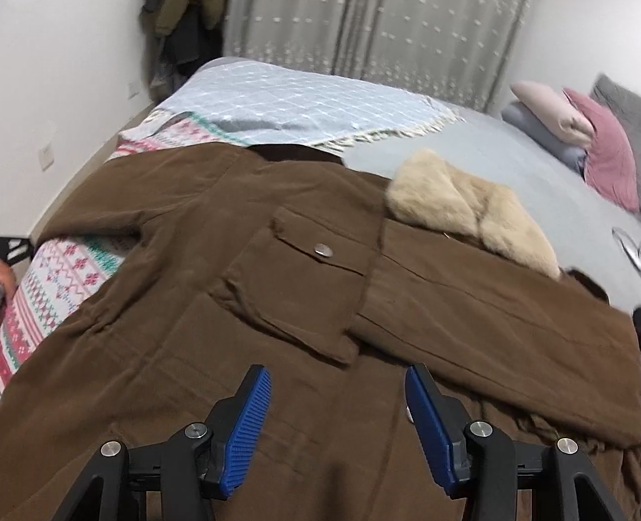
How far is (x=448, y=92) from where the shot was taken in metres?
2.05

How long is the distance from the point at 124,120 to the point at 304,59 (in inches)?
48.63

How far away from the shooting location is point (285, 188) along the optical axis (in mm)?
336

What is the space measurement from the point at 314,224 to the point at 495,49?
8.531 ft

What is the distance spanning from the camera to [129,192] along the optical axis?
320 millimetres

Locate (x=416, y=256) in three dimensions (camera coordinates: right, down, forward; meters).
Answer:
(0.091, -0.005, 0.282)

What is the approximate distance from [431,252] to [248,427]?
10.00 inches

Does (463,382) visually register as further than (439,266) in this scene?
No

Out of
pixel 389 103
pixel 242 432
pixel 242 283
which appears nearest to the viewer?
pixel 242 432

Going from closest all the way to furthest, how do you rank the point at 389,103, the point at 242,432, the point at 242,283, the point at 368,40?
the point at 242,432, the point at 242,283, the point at 389,103, the point at 368,40

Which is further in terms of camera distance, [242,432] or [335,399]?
[335,399]

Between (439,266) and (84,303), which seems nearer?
(84,303)

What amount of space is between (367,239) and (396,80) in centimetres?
221.5

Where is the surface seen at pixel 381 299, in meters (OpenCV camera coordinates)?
(0.047, 0.030, 0.234)

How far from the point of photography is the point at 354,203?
33.1 cm

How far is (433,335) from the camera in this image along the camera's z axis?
216 mm

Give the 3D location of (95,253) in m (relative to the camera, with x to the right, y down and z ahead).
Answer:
(-0.228, -0.013, 0.249)

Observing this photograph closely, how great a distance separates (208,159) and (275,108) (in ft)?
1.16

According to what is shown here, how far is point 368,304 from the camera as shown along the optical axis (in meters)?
0.23

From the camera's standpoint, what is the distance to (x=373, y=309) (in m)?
0.23

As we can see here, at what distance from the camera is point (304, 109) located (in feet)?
2.18

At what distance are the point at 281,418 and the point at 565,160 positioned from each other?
5.025 ft

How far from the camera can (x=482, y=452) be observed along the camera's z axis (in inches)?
2.31
